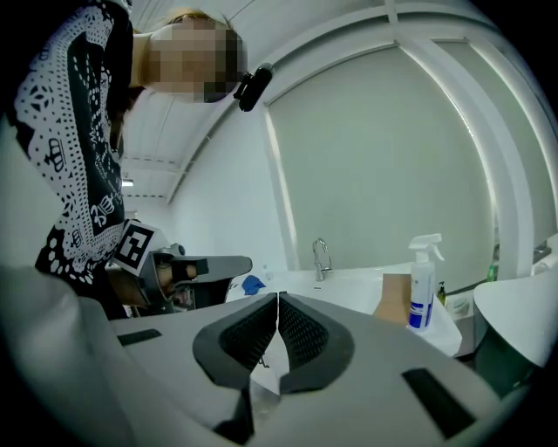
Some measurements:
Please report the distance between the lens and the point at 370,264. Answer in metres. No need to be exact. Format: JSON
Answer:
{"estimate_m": 0.77}
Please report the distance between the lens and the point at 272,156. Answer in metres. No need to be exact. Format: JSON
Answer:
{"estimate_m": 1.08}
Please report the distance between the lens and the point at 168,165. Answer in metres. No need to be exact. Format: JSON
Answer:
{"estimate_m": 2.06}
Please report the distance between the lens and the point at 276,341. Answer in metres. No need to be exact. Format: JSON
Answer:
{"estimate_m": 0.41}
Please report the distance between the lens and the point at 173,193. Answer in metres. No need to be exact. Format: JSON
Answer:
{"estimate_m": 3.00}
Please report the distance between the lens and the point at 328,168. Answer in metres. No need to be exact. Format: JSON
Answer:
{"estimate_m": 0.89}
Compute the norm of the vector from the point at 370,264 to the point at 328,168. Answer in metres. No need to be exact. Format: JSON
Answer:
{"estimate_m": 0.75}
